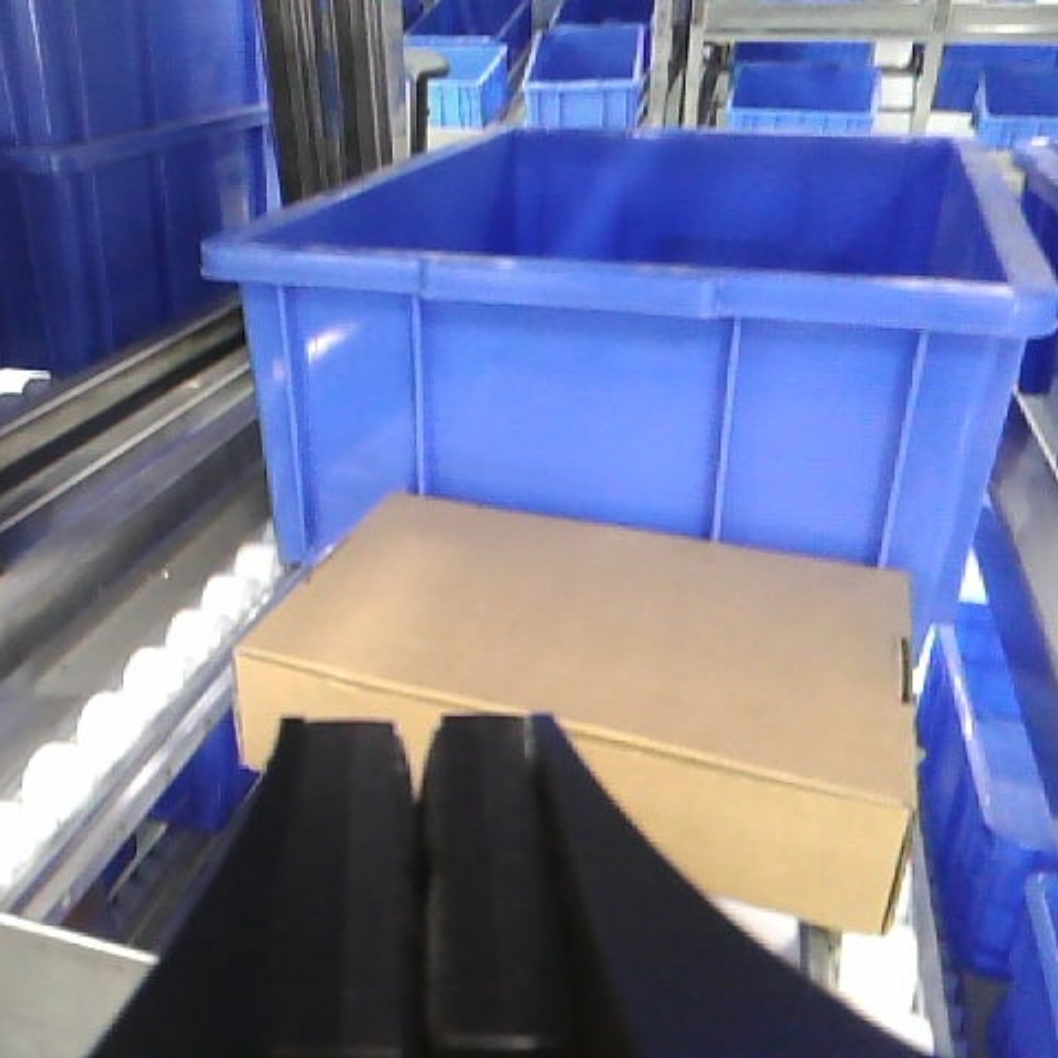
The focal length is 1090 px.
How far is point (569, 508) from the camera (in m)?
0.50
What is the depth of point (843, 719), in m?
0.35
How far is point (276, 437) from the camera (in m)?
0.53
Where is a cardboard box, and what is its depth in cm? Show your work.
Location: (726, 682)
Edge pixels: (240, 646), (912, 758)
Span in the image = sqrt((912 - 240)^2 + (758 - 646)^2) = 681 px
Physical span: about 23.5 cm
Distance from the camera = focal length * physical span / span in the image = 1090 * 23.5 / 681 = 37.6 cm
